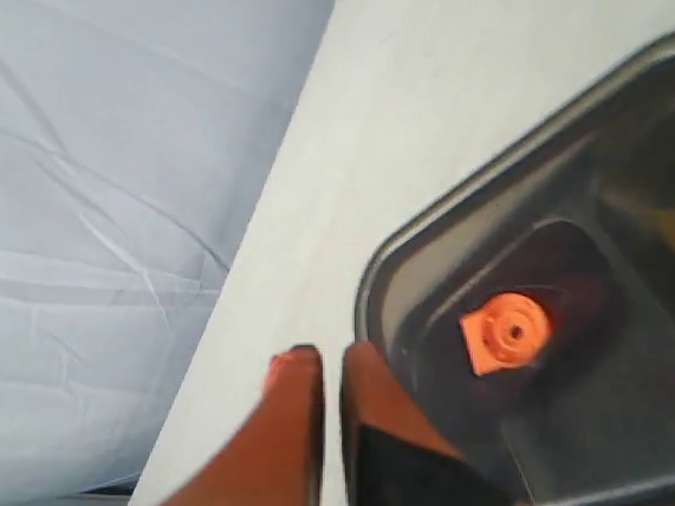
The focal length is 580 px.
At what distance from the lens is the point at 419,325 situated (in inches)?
12.75

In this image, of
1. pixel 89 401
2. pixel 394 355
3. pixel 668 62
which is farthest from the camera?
pixel 89 401

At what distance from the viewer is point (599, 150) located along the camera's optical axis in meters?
0.268

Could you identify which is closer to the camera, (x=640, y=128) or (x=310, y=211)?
(x=640, y=128)

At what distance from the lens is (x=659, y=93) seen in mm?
248

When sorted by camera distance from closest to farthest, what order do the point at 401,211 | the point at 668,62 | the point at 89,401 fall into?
1. the point at 668,62
2. the point at 401,211
3. the point at 89,401

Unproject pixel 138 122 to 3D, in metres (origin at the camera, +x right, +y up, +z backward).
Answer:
(-0.217, 0.143, -0.631)

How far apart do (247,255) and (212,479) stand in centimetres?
58.2

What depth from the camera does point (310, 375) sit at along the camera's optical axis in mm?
100

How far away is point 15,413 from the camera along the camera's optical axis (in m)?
0.668

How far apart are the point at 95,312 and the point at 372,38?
43.6 centimetres

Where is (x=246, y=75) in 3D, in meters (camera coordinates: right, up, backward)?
(-0.105, 0.205, -0.664)

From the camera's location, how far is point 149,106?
24.80 inches

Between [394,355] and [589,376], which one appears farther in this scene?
[394,355]

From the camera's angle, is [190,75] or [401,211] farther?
[190,75]

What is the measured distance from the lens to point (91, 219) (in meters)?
0.644

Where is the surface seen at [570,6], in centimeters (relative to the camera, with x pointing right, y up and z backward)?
(14.2, 15.0, -35.7)

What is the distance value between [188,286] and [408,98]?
382mm

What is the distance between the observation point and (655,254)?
24.7 cm

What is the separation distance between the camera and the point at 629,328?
251 mm

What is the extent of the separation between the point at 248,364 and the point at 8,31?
0.394m

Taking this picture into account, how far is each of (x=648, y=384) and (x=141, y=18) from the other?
56.7cm

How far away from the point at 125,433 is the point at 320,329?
392mm
